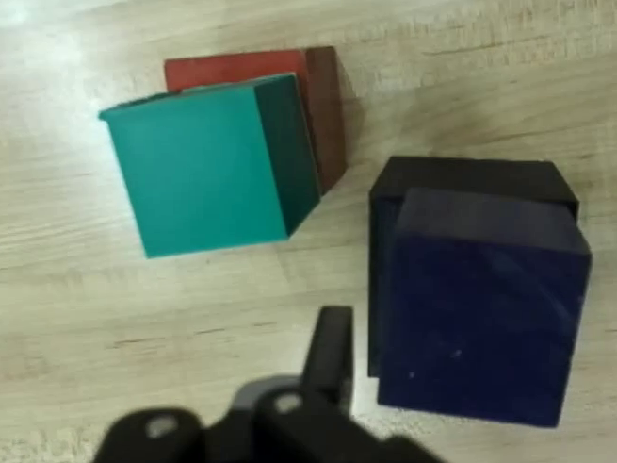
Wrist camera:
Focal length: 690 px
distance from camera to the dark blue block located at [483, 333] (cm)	16.7
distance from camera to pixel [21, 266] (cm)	33.8
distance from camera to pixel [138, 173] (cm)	20.4
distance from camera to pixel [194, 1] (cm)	28.4
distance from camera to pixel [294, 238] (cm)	30.3
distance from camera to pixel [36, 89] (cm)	31.1
